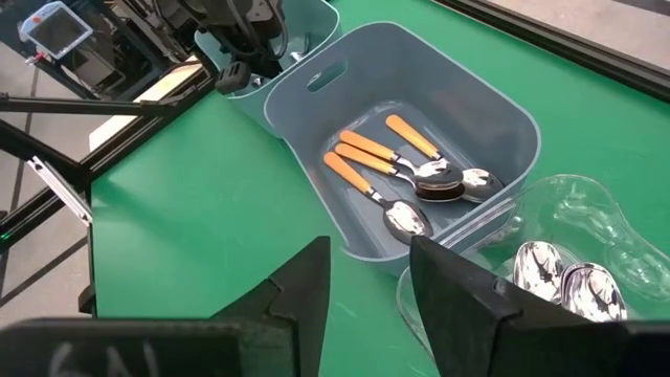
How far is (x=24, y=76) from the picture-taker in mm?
3391

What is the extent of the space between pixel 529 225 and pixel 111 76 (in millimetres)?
2879

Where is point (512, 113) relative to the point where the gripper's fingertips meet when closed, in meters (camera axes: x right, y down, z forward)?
(0.133, -0.080, 0.164)

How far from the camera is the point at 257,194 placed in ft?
1.620

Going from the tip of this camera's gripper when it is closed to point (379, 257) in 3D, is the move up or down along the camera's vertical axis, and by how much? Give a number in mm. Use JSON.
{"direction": "down", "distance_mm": 55}

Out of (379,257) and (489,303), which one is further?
(379,257)

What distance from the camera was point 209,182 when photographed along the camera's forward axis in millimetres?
544

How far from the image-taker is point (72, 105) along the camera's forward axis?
1.912 feet

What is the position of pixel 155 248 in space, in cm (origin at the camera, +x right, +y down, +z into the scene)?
(-27.6, 9.0, 51.7)

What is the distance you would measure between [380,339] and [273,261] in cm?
16.4

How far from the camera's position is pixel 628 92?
0.360 m

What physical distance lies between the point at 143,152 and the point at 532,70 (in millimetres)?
671

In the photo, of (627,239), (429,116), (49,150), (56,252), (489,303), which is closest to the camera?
(489,303)

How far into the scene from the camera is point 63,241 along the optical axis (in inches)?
80.54

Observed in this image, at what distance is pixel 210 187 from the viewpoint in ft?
1.764

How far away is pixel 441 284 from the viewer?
8.1 centimetres

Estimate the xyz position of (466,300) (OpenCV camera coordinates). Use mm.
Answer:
(27, 23, 69)

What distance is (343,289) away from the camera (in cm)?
37.4

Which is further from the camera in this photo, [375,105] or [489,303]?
[375,105]

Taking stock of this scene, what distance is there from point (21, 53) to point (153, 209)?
7.562 feet

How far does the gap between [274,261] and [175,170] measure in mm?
295

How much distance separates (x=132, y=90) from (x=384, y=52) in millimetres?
2681

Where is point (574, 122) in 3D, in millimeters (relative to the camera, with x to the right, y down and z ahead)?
(260, -74, 367)

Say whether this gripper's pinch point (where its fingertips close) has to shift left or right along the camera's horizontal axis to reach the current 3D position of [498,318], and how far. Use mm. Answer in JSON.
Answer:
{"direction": "right", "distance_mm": 18}

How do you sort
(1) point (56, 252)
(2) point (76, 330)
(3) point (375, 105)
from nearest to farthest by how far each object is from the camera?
1. (2) point (76, 330)
2. (3) point (375, 105)
3. (1) point (56, 252)

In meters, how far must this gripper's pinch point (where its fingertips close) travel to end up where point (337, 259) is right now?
0.292

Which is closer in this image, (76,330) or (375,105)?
(76,330)
